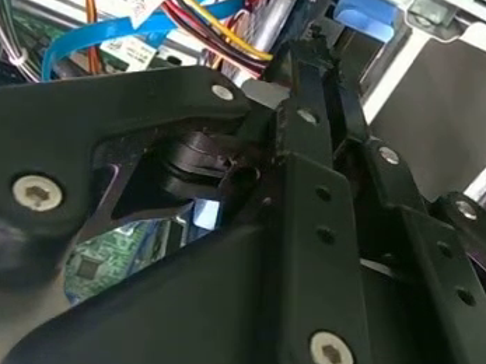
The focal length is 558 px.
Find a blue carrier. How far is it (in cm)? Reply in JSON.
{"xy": [370, 5], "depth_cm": 14.9}
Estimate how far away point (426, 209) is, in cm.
11.3
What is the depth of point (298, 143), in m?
0.11
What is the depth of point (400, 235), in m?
0.10
